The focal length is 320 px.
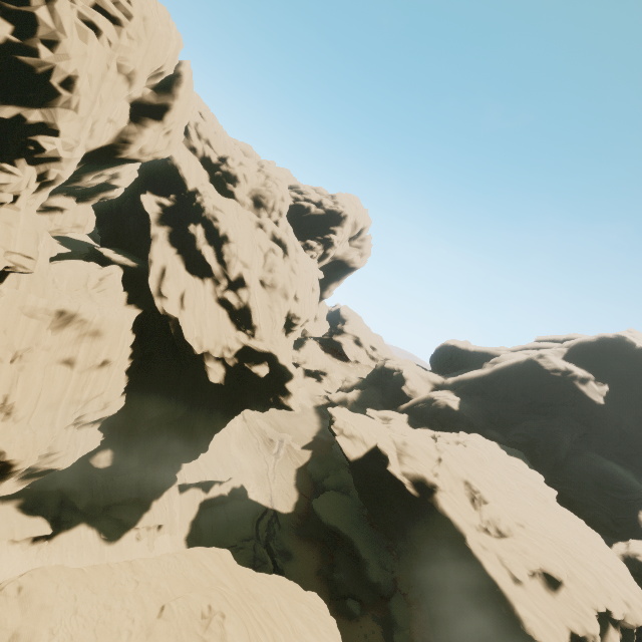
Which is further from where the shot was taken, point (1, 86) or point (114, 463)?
point (114, 463)

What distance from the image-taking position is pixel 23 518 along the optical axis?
26.2 m

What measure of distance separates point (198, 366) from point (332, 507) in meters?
29.0

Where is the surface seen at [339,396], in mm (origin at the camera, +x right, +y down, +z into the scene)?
(4484, 18300, 77562)

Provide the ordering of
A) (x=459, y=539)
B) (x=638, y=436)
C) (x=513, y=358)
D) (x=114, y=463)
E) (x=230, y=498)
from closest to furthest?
(x=114, y=463) → (x=459, y=539) → (x=230, y=498) → (x=638, y=436) → (x=513, y=358)

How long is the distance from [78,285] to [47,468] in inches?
597

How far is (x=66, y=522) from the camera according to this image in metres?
28.2

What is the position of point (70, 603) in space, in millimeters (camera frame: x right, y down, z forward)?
(-11695, 13195, 15000)

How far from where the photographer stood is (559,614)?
92.2 ft

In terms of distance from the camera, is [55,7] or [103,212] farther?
[103,212]

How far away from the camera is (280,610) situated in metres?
21.2

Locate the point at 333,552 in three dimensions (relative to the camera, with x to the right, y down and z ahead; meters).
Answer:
(1.63, 30.12, 41.81)

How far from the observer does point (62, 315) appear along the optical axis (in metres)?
21.8

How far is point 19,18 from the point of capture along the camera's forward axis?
16578 millimetres

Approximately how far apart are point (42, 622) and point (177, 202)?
39964mm

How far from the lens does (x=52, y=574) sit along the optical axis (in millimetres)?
16062

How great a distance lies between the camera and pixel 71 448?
2633 cm

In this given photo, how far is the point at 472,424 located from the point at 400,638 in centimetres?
3722

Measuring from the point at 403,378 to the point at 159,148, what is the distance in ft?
211

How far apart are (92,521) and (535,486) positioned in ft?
173

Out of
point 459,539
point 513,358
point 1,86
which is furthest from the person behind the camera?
point 513,358

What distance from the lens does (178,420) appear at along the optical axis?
35.1 metres

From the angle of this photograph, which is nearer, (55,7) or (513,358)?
(55,7)
